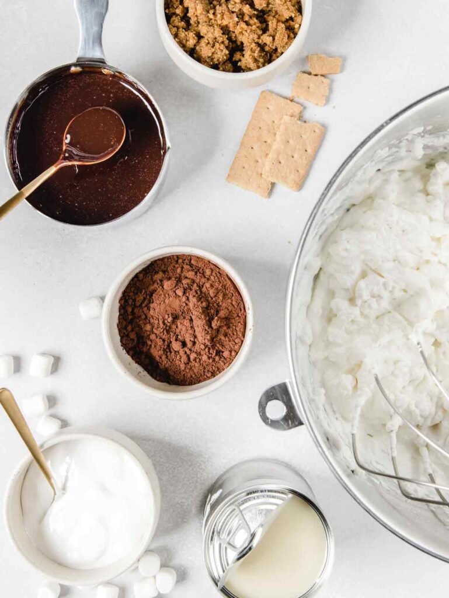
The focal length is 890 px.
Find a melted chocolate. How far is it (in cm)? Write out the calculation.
Location: (93, 179)
Opposite edges: (41, 82), (130, 209)
Size in pixels = √((130 − 41)² + (209 − 82)²) = 155 px
Physical size ≈ 9.4 cm
Distance = focal length × physical size ÷ size in pixels = 890 × 9.4 ÷ 155 = 54.0 cm
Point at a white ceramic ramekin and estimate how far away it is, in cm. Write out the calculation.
Location: (51, 565)
Opposite edges: (30, 565), (142, 451)
Size in pixels = √((142 − 30)² + (565 − 451)²) = 160 px
Physical size ≈ 9.6 cm
Distance = focal length × physical size ÷ size in pixels = 890 × 9.6 ÷ 160 = 53.4 cm
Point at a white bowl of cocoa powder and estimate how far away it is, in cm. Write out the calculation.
Location: (178, 322)
Opposite edges: (150, 393), (204, 251)
Size in pixels = √((204 − 150)² + (393 − 251)²) = 152 px
Physical size ≈ 9.1 cm
Distance = focal length × physical size ÷ size in pixels = 890 × 9.1 ÷ 152 = 53.3 cm
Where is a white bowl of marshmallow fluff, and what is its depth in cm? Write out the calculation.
Location: (83, 506)
Opposite edges: (33, 566), (136, 444)
Size in pixels = √((136 − 33)² + (566 − 444)²) = 160 px
Physical size ≈ 9.8 cm
Distance = focal length × physical size ÷ size in pixels = 890 × 9.8 ÷ 160 = 54.5 cm
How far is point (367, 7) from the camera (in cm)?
55.4
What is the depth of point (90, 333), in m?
0.563
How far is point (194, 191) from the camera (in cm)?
55.6
